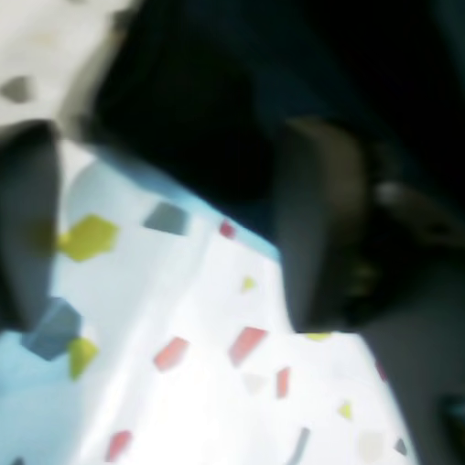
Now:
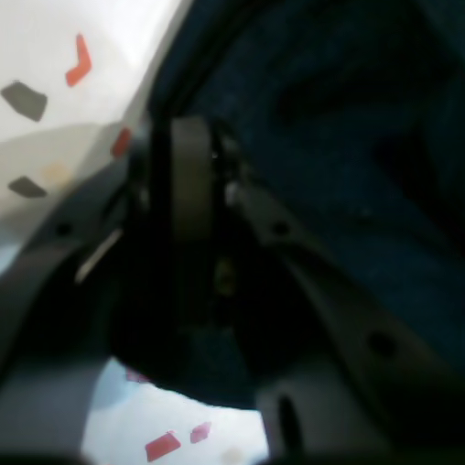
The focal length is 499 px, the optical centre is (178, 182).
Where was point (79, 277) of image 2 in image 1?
on the gripper
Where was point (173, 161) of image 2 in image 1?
moved
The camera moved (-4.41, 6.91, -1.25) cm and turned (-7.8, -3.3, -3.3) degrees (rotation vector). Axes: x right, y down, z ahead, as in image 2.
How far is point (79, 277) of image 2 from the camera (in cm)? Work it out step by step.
Same point in image 1: it moves with the camera, so can't triangulate
Estimated depth ~ 7.8 cm
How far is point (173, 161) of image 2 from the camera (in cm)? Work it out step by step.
Same point in image 1: it moved, so can't triangulate
Estimated depth ~ 10.2 cm
